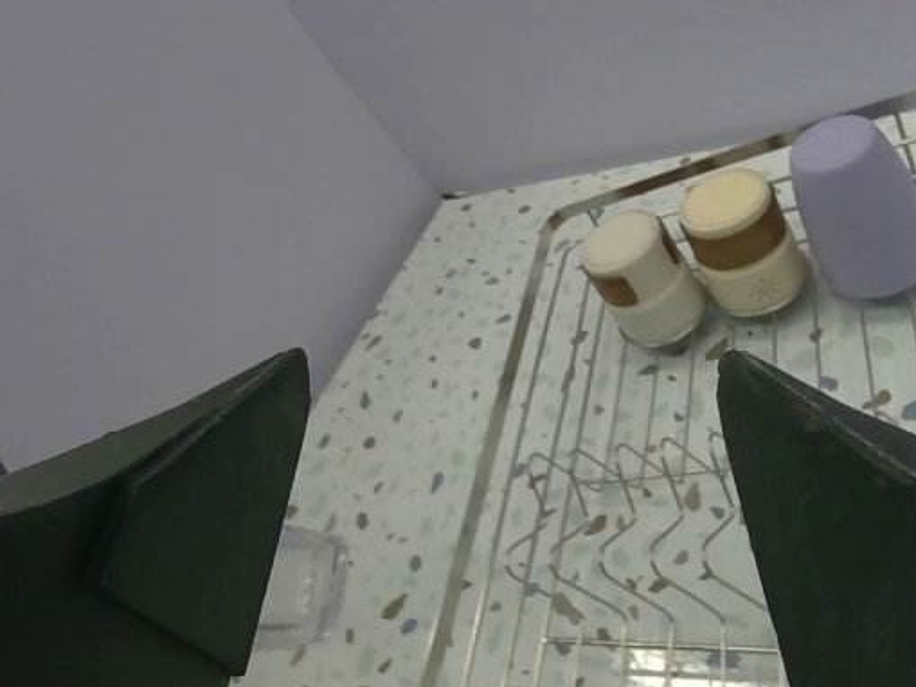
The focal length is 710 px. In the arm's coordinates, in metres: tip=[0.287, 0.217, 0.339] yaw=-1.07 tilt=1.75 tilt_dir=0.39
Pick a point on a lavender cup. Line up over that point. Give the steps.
Lavender cup: at (873, 238)
Going straight down, the gripper lands: below the picture
Offset right in the picture ~ 0.113 m
Offset up in the picture ~ 0.256 m
Picture right, in the arm's axes = (cos(yaw), sin(yaw)) = (cos(-1.07), sin(-1.07)) = (0.480, -0.877)
Picture up, in the arm's axes = (-sin(yaw), cos(yaw)) = (0.877, 0.480)
Move = offset right * picture right + offset up * picture up = 0.113 * (0.480, -0.877) + 0.256 * (0.877, 0.480) = (0.279, 0.024) m
Goal = tip + move = (0.287, 0.217) + (0.279, 0.024) = (0.566, 0.241) m
Distance to move = sqrt(0.279**2 + 0.024**2) = 0.280 m
Lined up to begin with (within 0.02 m)? 0.280 >= 0.02, so no
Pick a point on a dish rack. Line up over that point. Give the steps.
Dish rack: at (605, 583)
Going straight down, the gripper lands: below the picture
Offset right in the picture ~ -0.132 m
Offset up in the picture ~ 0.142 m
Picture right, in the arm's axes = (cos(yaw), sin(yaw)) = (cos(-1.07), sin(-1.07)) = (0.480, -0.877)
Picture up, in the arm's axes = (-sin(yaw), cos(yaw)) = (0.877, 0.480)
Move = offset right * picture right + offset up * picture up = -0.132 * (0.480, -0.877) + 0.142 * (0.877, 0.480) = (0.061, 0.184) m
Goal = tip + move = (0.287, 0.217) + (0.061, 0.184) = (0.348, 0.401) m
Distance to move = sqrt(0.061**2 + 0.184**2) = 0.194 m
Lined up to begin with (within 0.02 m)? 0.194 >= 0.02, so no
